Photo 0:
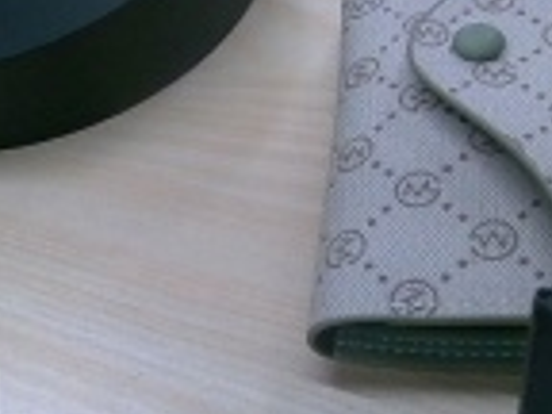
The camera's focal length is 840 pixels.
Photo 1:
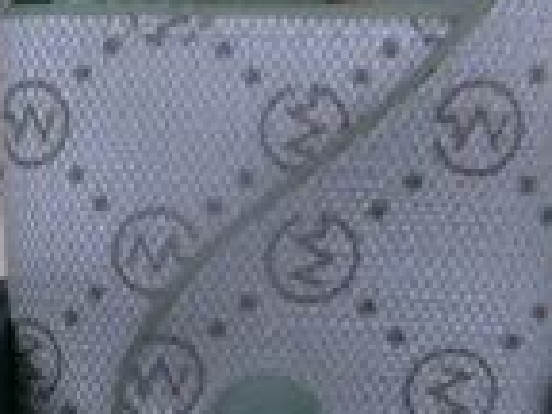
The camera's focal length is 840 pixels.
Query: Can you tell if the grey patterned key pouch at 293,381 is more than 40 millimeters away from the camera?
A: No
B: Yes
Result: B
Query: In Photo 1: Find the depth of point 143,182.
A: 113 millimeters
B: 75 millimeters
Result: B
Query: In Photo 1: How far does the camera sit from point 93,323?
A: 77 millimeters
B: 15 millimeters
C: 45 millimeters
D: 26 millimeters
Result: A
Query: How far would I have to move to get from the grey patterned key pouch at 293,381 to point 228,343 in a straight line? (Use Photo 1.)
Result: 7 millimeters
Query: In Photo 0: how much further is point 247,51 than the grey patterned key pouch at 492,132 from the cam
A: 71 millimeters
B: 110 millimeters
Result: A
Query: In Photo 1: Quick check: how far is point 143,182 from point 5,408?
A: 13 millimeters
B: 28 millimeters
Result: B
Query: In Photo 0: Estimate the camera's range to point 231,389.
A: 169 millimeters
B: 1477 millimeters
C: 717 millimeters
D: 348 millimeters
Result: A
